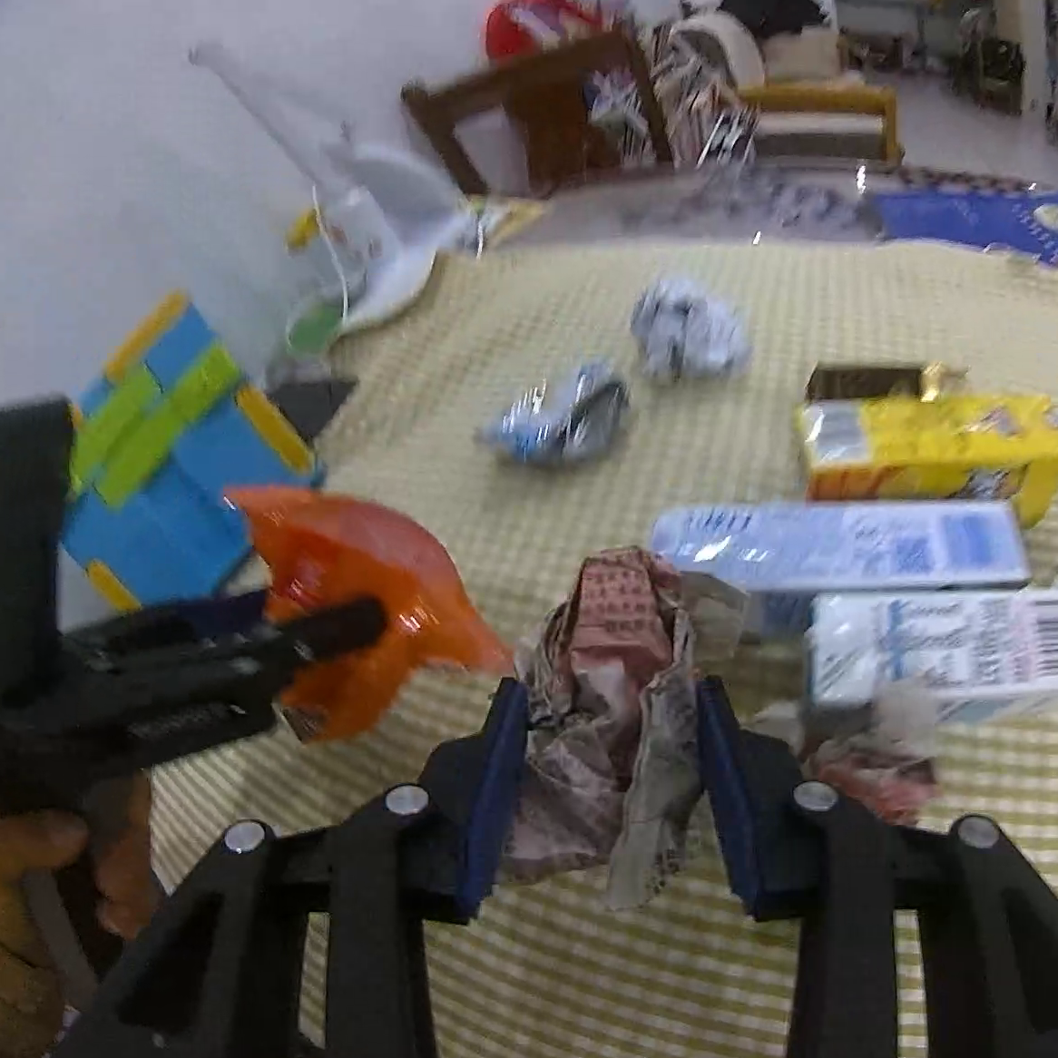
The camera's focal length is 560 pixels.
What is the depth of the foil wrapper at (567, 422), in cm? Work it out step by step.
Physical size ≈ 7.8 cm
Edge pixels: (501, 456), (628, 393)
Apparent size = √((628 − 501)² + (456 − 393)²) = 142 px
Depth = focal length × physical size / apparent size = 560 × 7.8 / 142 = 30.8 cm
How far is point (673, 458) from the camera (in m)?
0.30
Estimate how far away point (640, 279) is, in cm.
41.6
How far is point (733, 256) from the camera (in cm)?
40.6
